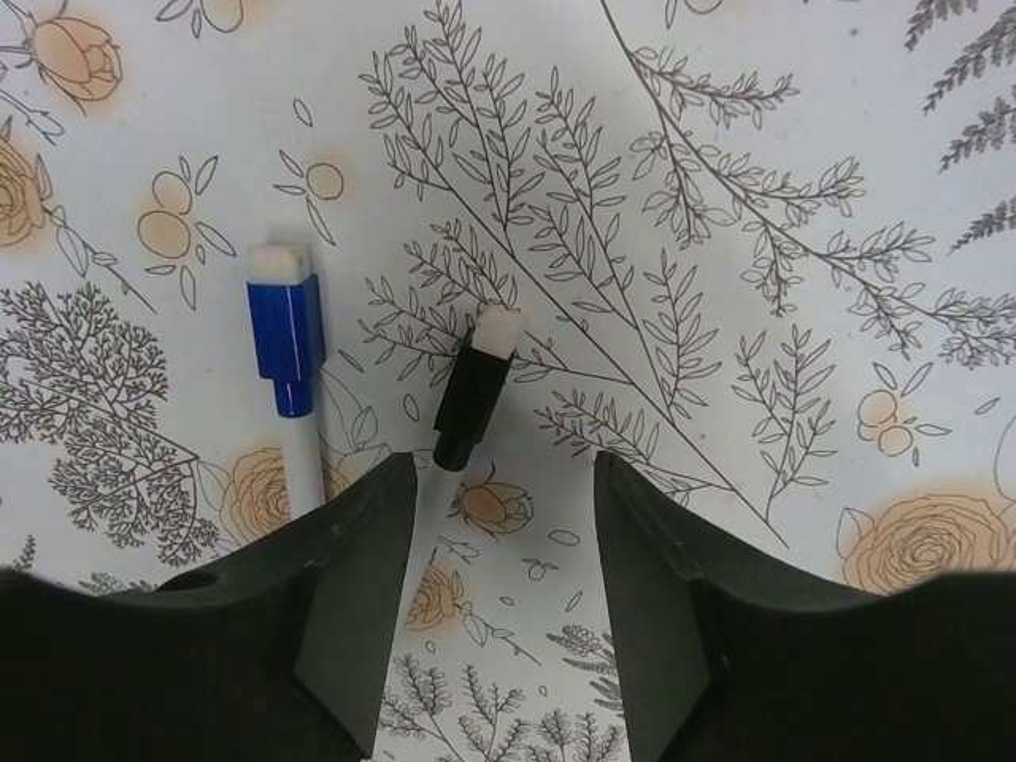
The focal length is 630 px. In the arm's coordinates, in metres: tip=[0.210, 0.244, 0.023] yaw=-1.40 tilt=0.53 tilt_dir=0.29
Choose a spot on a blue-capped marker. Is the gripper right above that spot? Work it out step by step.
Blue-capped marker: at (283, 294)
Going straight down, the gripper lands at: (506, 446)
Gap right in the image ≈ -0.049 m
Gap up in the image ≈ 0.042 m
Image right, in the arm's axes = (cos(yaw), sin(yaw)) = (cos(-1.40), sin(-1.40)) = (0.170, -0.985)
Image up, in the arm's axes = (-sin(yaw), cos(yaw)) = (0.985, 0.170)
Move = gap right × image right + gap up × image up = -0.049 × (0.170, -0.985) + 0.042 × (0.985, 0.170) = (0.033, 0.055) m
New position = tip + move = (0.210, 0.244) + (0.033, 0.055) = (0.243, 0.299) m
Length of the move = √(0.033² + 0.055²) = 0.064 m
Lined up (within 0.02 m)? 0.064 ≥ 0.02, so no
